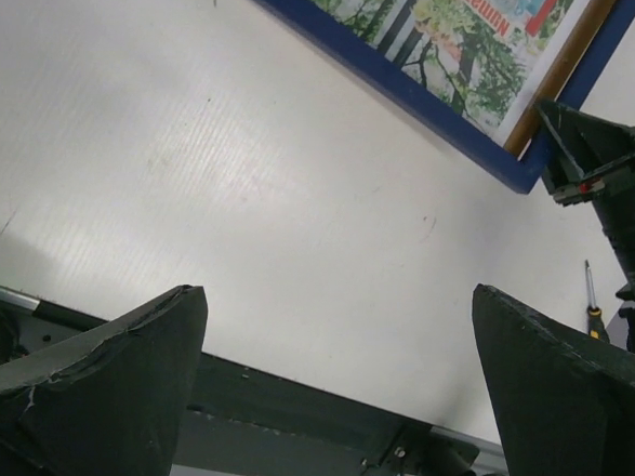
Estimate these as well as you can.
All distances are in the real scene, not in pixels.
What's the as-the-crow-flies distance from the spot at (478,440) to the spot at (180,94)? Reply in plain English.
Taking depth into account, the spot at (478,440) and the spot at (180,94) are 67.1 centimeters apart.
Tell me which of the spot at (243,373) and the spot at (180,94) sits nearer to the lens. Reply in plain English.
Comparing the spot at (243,373) and the spot at (180,94), the smaller distance from the camera belongs to the spot at (180,94).
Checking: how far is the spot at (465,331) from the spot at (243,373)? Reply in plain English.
The spot at (243,373) lies at a distance from the spot at (465,331) of about 30.9 centimeters.
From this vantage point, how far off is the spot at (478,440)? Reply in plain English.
The estimated depth of the spot at (478,440) from the camera is 73.2 centimeters.
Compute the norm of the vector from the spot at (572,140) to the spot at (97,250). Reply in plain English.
Straight-line distance, the spot at (572,140) to the spot at (97,250): 42.0 centimeters.
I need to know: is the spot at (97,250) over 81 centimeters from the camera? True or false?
false
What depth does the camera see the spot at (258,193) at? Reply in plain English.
By my estimate, the spot at (258,193) is 43.5 centimeters from the camera.
